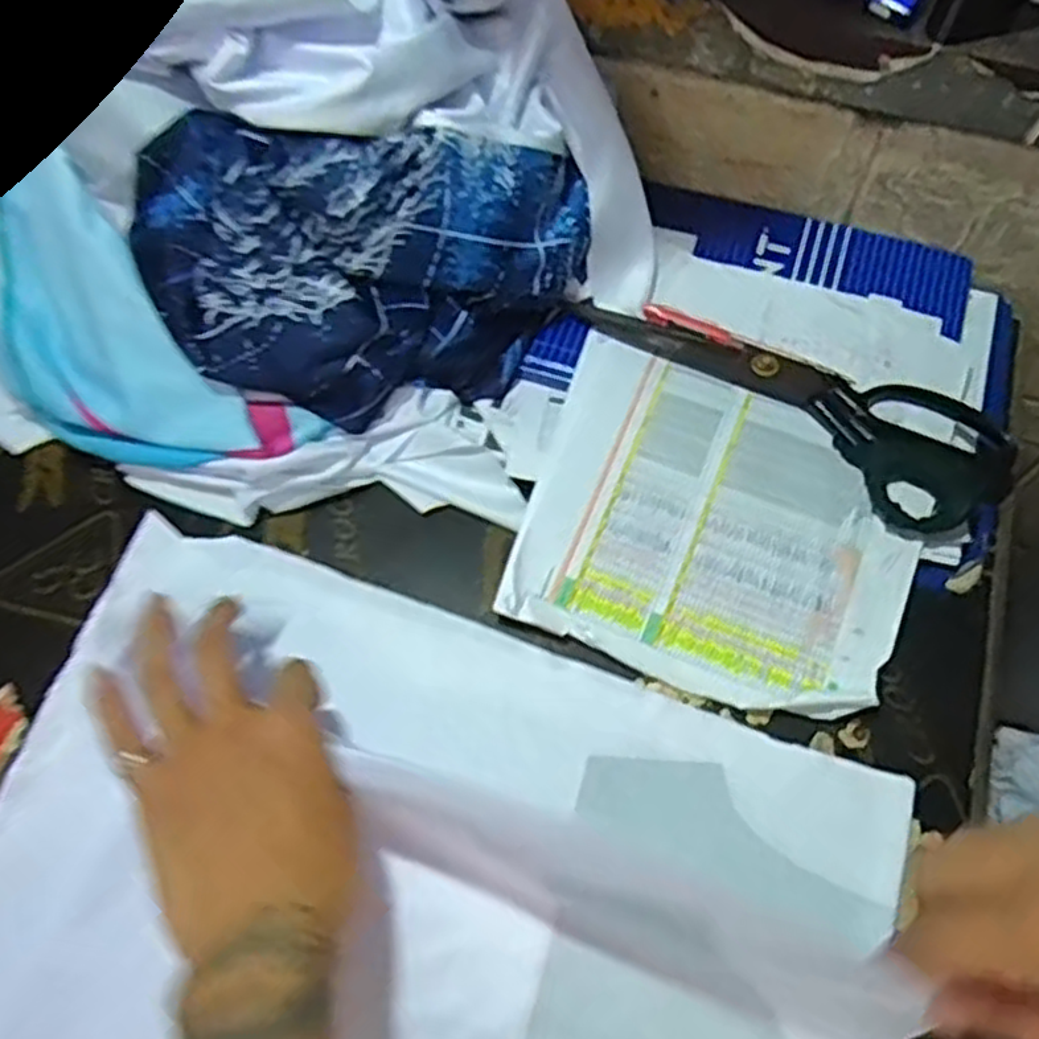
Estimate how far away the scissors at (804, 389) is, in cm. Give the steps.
Opposite edges: (582, 301), (937, 536)
True span across the line of sight ≈ 26.4 cm
Apparent span = √((937 − 582)² + (536 − 301)²) = 426 px
Focal length ≈ 870 px
Distance from the camera = focal length × true span / apparent span = 870 × 26.4 / 426 = 53.9 cm
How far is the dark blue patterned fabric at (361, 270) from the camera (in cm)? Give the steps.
Opposite edges: (130, 250), (588, 250)
True span across the line of sight ≈ 26.7 cm
Apparent span = 588 − 130 = 458 px
Distance from the camera = focal length × true span / apparent span = 870 × 26.7 / 458 = 50.7 cm
